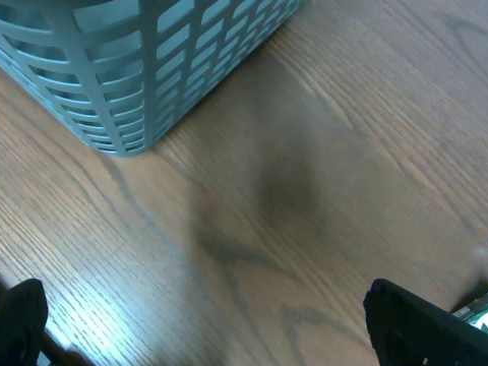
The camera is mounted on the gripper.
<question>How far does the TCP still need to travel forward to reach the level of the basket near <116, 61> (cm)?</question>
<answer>10 centimeters from the fingertips.</answer>
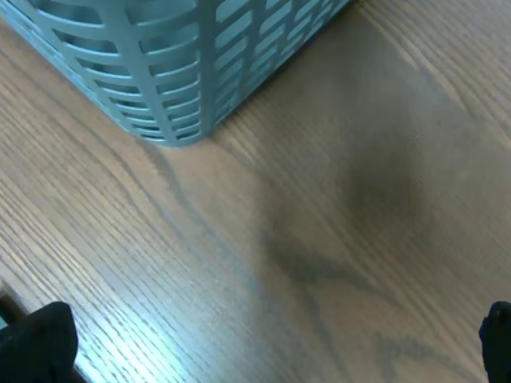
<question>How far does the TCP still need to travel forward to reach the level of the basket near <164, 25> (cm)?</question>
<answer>10 centimeters from the fingertips.</answer>
